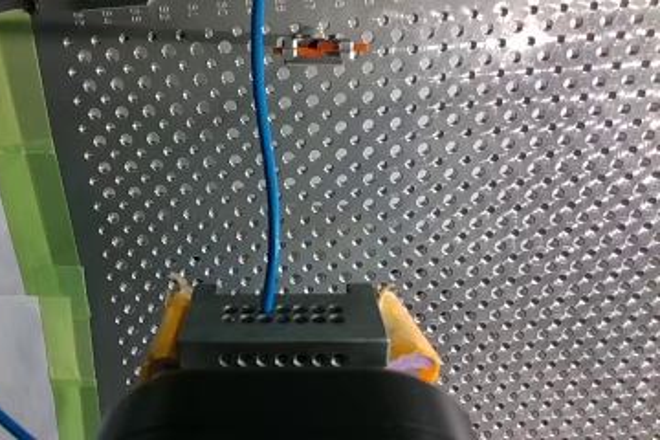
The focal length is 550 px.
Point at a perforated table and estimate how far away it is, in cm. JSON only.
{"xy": [477, 184], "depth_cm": 41.6}
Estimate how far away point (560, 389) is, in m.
0.476
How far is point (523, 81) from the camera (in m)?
0.390
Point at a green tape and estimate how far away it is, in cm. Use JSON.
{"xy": [30, 184], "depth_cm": 42.6}
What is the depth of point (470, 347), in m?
0.464
